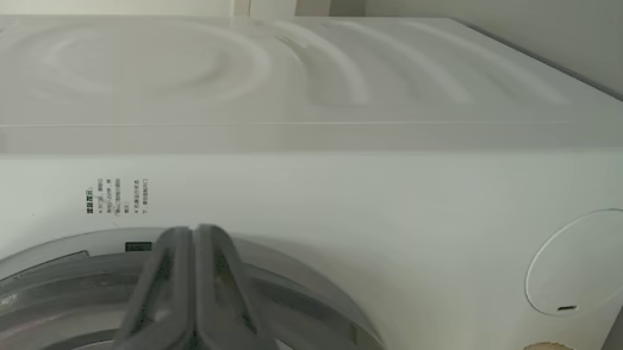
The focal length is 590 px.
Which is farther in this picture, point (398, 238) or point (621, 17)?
point (621, 17)

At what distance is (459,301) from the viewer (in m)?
0.52

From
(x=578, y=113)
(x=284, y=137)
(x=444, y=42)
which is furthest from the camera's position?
(x=444, y=42)

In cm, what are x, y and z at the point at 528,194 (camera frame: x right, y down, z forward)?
(15.8, 1.4, 47.6)

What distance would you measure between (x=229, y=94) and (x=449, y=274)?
0.23m

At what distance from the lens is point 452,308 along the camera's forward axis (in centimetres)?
52.3

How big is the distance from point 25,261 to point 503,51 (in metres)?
0.50

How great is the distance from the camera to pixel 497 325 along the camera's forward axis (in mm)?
545

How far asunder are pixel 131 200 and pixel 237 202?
0.249ft

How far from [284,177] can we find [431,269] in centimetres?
15.3

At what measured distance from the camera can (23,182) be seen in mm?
370

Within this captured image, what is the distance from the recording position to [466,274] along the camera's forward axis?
50.5 centimetres

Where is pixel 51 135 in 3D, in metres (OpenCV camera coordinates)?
(-0.182, -0.028, 0.387)

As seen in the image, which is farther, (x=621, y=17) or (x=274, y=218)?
(x=621, y=17)

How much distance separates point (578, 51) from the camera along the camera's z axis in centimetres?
60.6

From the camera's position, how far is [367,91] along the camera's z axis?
510 mm

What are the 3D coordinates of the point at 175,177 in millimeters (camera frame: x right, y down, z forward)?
(-92, 2, 397)

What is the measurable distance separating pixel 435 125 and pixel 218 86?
174 mm

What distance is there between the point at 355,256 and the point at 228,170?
129mm

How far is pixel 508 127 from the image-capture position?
0.48 m

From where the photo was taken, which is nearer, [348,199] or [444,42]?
[348,199]

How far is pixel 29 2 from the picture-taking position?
905 millimetres

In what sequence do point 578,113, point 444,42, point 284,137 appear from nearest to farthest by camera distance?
point 284,137, point 578,113, point 444,42
